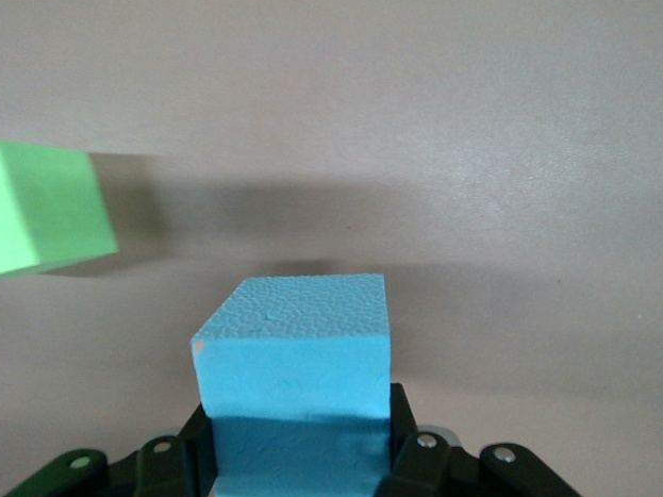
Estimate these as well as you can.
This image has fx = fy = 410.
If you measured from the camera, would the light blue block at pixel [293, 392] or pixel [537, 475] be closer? pixel [537, 475]
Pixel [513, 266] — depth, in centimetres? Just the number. 22
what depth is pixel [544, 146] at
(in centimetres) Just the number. 21
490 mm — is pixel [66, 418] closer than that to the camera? yes
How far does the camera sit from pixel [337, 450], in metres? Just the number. 0.12
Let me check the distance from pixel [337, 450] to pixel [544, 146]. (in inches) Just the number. 7
